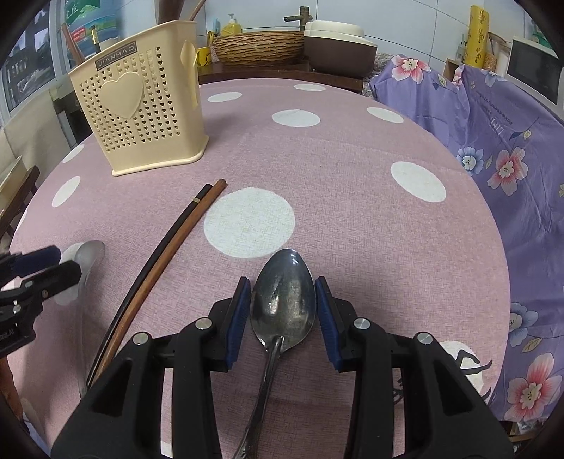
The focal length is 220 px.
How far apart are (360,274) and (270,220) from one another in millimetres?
77

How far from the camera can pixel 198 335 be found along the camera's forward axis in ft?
0.23

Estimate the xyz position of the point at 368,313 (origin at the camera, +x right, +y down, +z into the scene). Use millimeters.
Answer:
(52, 52, 117)

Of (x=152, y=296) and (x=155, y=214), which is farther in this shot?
(x=155, y=214)

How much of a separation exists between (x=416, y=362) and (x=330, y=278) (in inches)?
3.23

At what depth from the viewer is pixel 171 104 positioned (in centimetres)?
16.2

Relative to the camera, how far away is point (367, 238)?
0.502ft

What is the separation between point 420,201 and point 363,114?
0.21m

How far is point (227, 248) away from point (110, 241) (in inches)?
4.57

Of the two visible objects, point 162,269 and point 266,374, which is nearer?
point 266,374

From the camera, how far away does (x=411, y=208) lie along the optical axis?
173mm

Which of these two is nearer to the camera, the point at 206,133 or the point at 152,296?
the point at 152,296

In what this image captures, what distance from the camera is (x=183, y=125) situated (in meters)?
0.18

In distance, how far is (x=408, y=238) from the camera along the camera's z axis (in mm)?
153

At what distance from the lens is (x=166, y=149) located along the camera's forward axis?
20.1cm

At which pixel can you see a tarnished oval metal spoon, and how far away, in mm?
(282, 307), 108 mm

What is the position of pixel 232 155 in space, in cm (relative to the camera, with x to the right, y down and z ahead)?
(-5.4, -7.7, 22.0)

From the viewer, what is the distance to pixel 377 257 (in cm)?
14.2
